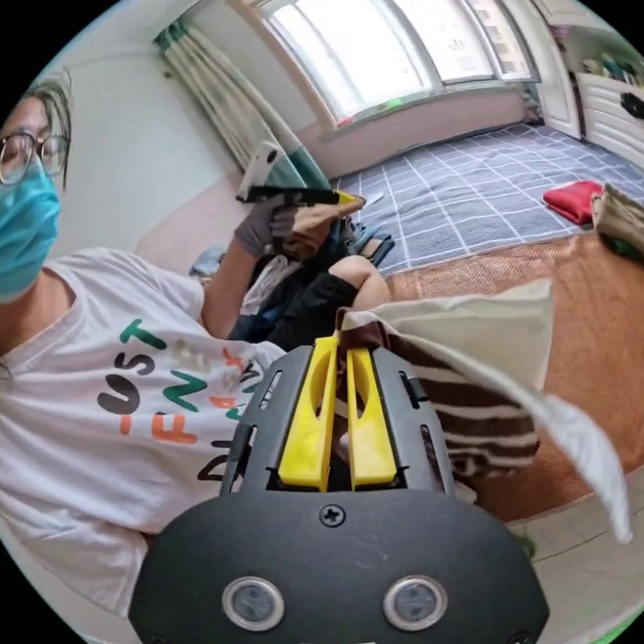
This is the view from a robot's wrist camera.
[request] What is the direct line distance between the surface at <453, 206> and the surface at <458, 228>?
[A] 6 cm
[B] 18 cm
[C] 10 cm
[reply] [B] 18 cm
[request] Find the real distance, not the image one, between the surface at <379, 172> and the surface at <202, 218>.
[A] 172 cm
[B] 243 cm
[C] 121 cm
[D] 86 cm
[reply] [C] 121 cm
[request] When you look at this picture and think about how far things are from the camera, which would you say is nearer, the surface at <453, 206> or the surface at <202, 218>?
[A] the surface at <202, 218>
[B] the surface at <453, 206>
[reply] [B] the surface at <453, 206>
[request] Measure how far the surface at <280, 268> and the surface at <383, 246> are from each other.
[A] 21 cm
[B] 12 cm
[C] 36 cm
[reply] [C] 36 cm
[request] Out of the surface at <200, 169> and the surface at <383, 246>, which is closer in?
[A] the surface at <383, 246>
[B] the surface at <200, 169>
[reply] [A] the surface at <383, 246>
